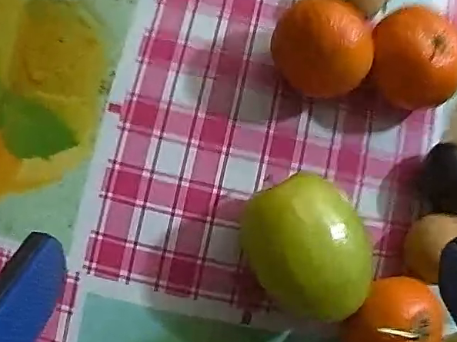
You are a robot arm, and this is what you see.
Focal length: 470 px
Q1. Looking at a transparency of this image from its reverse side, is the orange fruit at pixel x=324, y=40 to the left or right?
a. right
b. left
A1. b. left

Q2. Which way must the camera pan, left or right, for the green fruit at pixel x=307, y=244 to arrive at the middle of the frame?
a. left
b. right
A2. b. right

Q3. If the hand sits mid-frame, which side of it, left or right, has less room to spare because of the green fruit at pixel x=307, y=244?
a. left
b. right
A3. b. right

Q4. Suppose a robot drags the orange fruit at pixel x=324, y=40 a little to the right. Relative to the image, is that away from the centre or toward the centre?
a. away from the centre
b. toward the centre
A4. a. away from the centre

